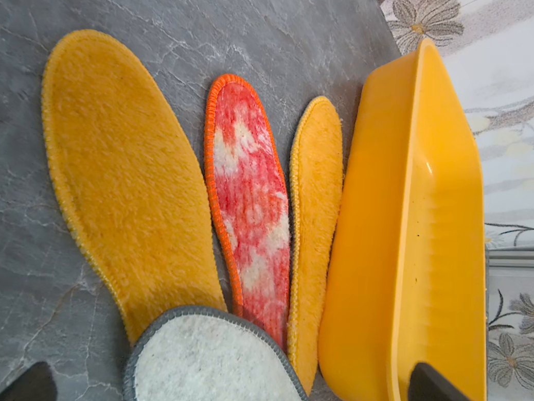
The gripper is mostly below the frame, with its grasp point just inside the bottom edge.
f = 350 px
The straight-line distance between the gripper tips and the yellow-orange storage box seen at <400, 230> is 200 mm.
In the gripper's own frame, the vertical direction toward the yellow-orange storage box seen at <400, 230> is down.
